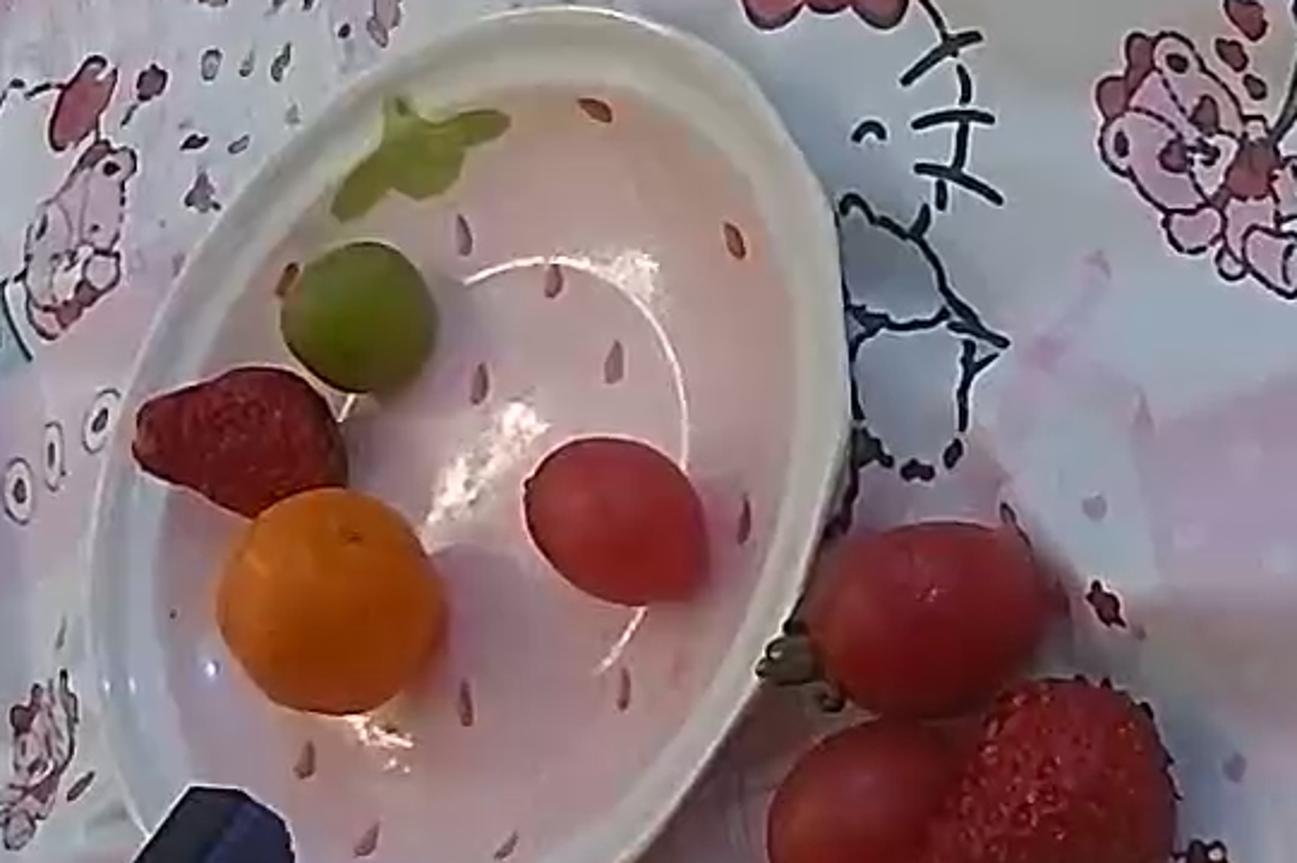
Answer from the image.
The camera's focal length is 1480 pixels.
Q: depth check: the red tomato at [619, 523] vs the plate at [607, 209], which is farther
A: The plate lies farther out.
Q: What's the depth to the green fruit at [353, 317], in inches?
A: I'd estimate 12.2 in.
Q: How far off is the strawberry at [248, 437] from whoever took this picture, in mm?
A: About 301 mm from the camera.
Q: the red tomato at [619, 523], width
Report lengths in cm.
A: Close to 3.2 cm.
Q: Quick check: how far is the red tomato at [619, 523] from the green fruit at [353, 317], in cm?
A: Straight line: 9.6 cm.
